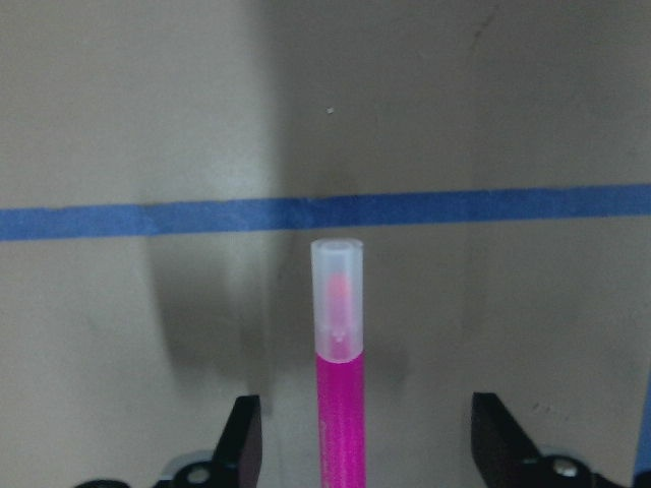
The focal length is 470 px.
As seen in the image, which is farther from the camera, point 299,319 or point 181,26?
point 299,319

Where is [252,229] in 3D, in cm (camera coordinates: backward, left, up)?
(-14.6, 2.3, 0.5)

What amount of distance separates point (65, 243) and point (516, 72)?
145 mm

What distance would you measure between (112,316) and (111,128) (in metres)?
0.059

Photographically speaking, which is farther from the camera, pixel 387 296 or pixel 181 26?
pixel 387 296

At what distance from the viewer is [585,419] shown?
0.559 feet

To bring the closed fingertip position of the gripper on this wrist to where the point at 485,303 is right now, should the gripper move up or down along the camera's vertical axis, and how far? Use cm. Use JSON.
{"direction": "up", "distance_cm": 3.8}

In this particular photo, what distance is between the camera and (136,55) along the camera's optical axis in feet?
0.433

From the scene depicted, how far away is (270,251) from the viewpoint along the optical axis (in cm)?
14.9

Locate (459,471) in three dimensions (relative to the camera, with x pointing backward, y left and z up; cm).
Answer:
(-17.4, -4.8, -8.3)

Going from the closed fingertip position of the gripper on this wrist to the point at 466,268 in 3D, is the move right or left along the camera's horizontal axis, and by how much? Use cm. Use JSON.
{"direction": "right", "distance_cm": 3.2}

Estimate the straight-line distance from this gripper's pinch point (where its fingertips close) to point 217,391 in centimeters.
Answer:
5.1

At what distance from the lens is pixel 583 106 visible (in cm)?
14.1

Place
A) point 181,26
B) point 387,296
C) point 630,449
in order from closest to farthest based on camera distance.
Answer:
point 181,26, point 387,296, point 630,449

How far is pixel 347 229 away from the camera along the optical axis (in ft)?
0.484

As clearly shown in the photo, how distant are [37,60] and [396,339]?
136mm

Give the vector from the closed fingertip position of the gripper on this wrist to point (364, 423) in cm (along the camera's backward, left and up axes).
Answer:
(-0.7, 0.0, -0.5)

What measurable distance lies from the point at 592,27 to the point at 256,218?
0.113 m

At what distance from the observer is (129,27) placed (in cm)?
13.0

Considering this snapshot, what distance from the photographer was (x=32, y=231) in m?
0.144

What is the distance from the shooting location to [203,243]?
0.147m

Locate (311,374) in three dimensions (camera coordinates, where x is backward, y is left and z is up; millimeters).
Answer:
(-161, 6, -44)

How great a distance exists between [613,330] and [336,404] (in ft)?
0.322

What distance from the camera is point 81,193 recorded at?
14.1 cm

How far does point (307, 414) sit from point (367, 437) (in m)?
0.024

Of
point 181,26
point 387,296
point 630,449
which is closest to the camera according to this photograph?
point 181,26

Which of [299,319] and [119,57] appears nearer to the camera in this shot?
[119,57]
